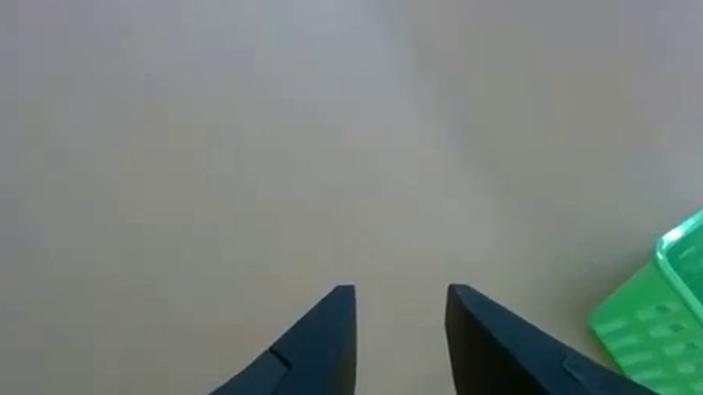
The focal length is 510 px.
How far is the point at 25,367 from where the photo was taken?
14.9 centimetres

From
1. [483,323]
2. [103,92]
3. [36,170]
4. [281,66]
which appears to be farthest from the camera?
[281,66]

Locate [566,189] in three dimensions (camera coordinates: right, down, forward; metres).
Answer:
(0.101, -0.004, 0.238)

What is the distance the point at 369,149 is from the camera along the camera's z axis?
22.1cm

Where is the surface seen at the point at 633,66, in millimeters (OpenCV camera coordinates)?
(167, -78, 301)

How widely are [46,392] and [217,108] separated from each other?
11.8 cm

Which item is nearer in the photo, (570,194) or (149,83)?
(149,83)

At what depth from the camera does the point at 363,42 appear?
0.25m

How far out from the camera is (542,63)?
280 millimetres

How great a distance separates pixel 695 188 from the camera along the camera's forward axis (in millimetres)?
262

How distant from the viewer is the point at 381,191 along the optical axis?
211mm

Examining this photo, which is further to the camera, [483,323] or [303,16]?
[303,16]

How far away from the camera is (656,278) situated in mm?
163

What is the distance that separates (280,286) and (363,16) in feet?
0.49

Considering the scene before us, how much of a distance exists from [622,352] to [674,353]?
0.075 feet

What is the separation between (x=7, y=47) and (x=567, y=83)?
10.22 inches

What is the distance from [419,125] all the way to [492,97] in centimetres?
4.8

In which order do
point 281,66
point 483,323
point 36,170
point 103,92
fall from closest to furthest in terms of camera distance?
point 483,323 < point 36,170 < point 103,92 < point 281,66

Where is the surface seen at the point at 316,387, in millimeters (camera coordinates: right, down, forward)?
(-4, 24, 63)

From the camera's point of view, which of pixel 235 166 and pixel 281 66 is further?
pixel 281 66

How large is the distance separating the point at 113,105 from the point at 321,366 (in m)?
0.17

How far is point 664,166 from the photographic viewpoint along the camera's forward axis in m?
0.26

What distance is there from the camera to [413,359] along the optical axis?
179 mm
